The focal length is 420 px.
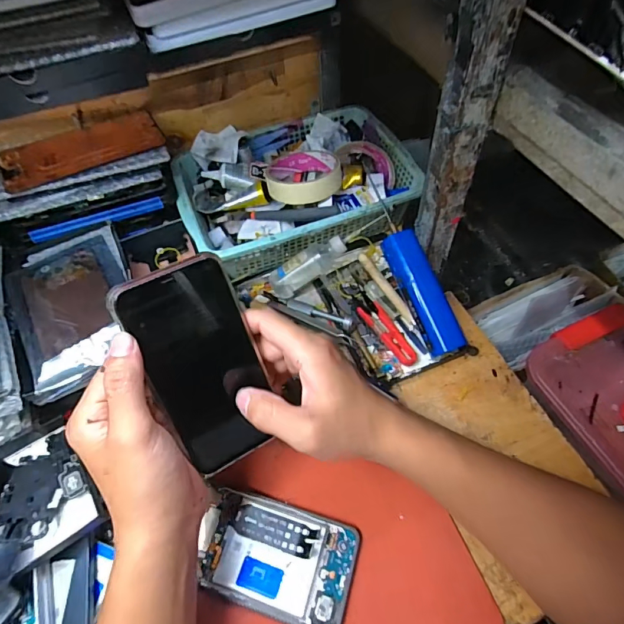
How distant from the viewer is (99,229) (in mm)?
454

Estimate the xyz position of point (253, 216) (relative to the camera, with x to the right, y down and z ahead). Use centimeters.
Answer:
(-6.8, -11.2, 49.8)

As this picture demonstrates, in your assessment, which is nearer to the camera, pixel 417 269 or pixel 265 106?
pixel 417 269

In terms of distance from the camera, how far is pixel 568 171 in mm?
281

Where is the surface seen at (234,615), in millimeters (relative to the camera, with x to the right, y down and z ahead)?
(-58, 228, 319)

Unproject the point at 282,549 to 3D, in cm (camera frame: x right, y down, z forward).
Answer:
(-2.4, 18.9, 33.6)

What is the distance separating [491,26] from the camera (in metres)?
0.265

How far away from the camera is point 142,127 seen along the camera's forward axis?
1.488 ft

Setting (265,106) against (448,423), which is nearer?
(448,423)

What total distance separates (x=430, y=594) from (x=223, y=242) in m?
0.396

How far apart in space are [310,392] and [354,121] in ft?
1.375

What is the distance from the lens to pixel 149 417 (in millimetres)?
254

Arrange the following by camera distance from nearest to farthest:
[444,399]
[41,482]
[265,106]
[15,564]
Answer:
[15,564] → [41,482] → [444,399] → [265,106]

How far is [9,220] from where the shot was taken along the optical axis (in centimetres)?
41.5

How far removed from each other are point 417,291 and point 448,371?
86 millimetres

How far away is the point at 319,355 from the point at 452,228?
21.3 cm

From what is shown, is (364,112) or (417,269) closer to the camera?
(417,269)

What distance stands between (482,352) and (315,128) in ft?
1.159

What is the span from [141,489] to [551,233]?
0.677 m

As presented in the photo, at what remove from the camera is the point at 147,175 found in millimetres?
446

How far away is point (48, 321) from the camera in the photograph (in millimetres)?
404

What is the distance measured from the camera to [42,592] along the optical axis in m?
0.314

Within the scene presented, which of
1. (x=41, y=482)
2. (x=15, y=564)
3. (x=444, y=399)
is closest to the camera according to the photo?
(x=15, y=564)
